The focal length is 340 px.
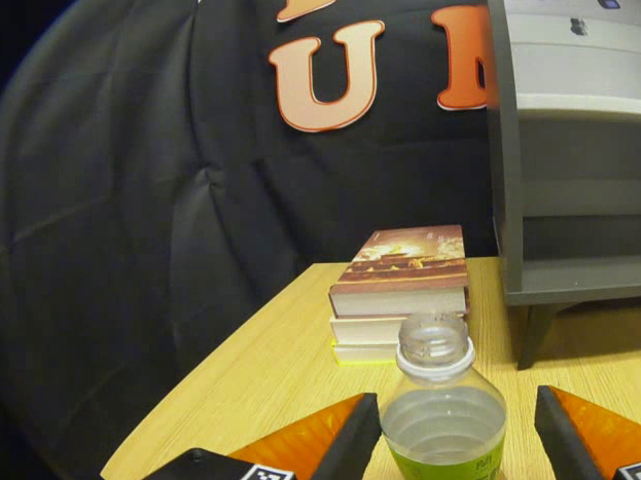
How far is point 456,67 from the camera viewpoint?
1.886ft

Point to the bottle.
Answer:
(444,435)

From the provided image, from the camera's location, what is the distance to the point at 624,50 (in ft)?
0.969

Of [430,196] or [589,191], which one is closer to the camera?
[589,191]

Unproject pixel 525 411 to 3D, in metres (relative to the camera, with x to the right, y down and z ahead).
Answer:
(0.187, 0.202, 0.240)

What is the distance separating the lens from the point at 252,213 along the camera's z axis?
98.2 centimetres

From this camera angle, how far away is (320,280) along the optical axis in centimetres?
73.4

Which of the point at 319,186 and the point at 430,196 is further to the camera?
the point at 319,186

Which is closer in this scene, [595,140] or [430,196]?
[595,140]

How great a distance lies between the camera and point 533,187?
439mm

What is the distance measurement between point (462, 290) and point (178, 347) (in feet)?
2.490

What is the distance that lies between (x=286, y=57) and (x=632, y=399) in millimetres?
1047

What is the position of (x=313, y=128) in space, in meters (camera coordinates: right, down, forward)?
(-0.036, -0.312, 0.794)

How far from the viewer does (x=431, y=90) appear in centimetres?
62.2

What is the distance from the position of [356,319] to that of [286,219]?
0.611 m

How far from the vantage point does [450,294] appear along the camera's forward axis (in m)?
0.352

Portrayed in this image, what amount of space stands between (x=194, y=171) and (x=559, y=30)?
3.120 feet

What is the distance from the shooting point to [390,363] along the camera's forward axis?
1.296ft
